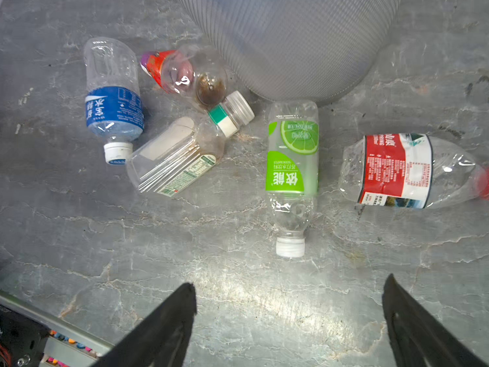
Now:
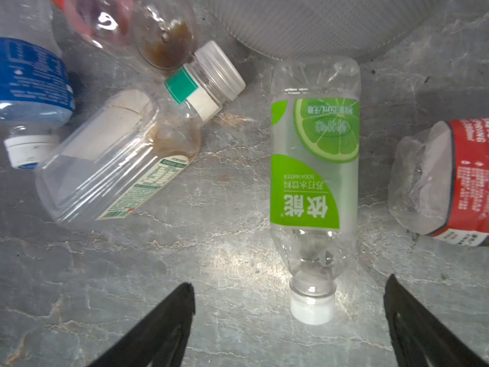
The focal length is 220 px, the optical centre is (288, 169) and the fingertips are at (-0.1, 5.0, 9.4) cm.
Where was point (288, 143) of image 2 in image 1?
[277, 144]
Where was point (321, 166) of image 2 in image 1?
[295, 156]
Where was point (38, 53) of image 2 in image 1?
[132, 95]
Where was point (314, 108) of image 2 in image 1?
[291, 126]
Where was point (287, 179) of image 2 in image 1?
[275, 163]
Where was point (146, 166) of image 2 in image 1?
[193, 158]
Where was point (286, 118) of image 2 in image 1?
[276, 131]
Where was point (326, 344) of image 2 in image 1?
[301, 291]
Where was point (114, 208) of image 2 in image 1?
[168, 186]
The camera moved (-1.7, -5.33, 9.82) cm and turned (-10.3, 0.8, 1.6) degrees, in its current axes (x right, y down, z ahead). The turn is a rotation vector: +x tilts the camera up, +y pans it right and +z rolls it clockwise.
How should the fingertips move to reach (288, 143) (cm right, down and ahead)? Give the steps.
Same point in image 1: (277, 144)
Lens distortion: small
Corrected for the turn = (277, 144) rotated by (10.3, -0.8, -1.6) degrees = (272, 103)
Shift in y = 103 - 143 = -40 px
Pixels from centre = 103 - 169 = -66 px
Depth = (focal length · move down - pixels from centre · move ahead) / shift = (220 · (-5.33) - (-66) · 9.82) / (-40) = (-1172.6 - (-648.12)) / (-40) = -524.48 / (-40) = 13.1 cm
Right of the camera = (x - centre x) · depth / focal length = (288 - 288) · 13.1 / 220 = 0.0 cm
Down from the camera = (y - centre y) · depth / focal length = (143 - 169) · 13.1 / 220 = -1.5 cm
Offset = (right, down, depth) - fingertips = (0.0, -1.5, 13.1) - (-0.1, 5.0, 9.4) = (0.1, -6.5, 3.7) cm
Is that point where the fingertips would close? no
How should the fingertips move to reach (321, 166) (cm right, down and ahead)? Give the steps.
Same point in image 1: (295, 156)
Lens distortion: small
Corrected for the turn = (295, 156) rotated by (10.3, -0.8, -1.6) degrees = (291, 115)
Shift in y = 115 - 166 = -51 px
Pixels from centre = 115 - 169 = -54 px
Depth = (focal length · move down - pixels from centre · move ahead) / shift = (220 · (-5.33) - (-54) · 9.82) / (-51) = (-1172.6 - (-530.28)) / (-51) = -642.32 / (-51) = 12.6 cm
Right of the camera = (x - centre x) · depth / focal length = (321 - 288) · 12.6 / 220 = 1.9 cm
Down from the camera = (y - centre y) · depth / focal length = (166 - 169) · 12.6 / 220 = -0.2 cm
Offset = (right, down, depth) - fingertips = (1.9, -0.2, 12.6) - (-0.1, 5.0, 9.4) = (2.0, -5.2, 3.2) cm
Is that point where the fingertips would close? no
